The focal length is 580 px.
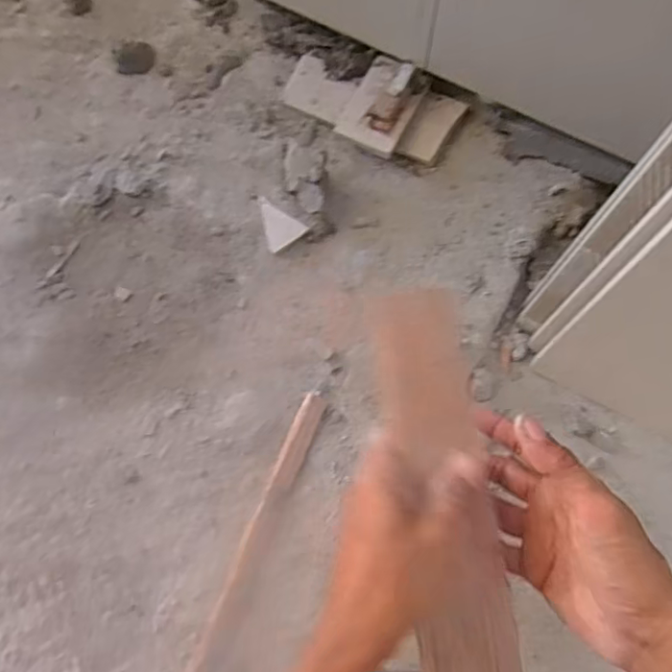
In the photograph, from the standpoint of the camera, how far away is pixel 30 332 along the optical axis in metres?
0.510

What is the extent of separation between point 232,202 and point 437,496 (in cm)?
33.0

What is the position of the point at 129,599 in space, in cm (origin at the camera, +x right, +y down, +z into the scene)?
(-16.4, 20.9, 46.3)

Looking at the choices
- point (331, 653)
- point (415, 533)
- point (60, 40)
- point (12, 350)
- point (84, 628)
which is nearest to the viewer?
point (331, 653)

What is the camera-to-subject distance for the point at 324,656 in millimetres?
277

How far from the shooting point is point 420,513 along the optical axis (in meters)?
0.315

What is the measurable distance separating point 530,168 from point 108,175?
0.384 meters

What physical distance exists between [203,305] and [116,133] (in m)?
0.193

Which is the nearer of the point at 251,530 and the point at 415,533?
the point at 415,533

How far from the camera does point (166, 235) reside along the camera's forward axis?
1.729ft

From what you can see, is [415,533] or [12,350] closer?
[415,533]

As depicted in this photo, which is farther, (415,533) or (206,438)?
(206,438)

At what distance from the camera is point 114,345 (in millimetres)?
505

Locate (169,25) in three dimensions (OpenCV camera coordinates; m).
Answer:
(-0.165, -0.308, 0.571)

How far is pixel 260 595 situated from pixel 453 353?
247 millimetres

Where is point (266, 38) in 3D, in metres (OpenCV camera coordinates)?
(-0.067, -0.287, 0.558)

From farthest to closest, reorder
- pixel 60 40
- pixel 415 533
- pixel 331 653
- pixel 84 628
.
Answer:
pixel 60 40
pixel 84 628
pixel 415 533
pixel 331 653

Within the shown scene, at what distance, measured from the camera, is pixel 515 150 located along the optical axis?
1.705 ft

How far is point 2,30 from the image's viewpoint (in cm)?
57.4

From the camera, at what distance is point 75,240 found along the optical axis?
524mm

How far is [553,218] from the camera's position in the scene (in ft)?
1.686

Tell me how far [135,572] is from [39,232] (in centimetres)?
30.8

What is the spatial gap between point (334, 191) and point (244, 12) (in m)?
0.211
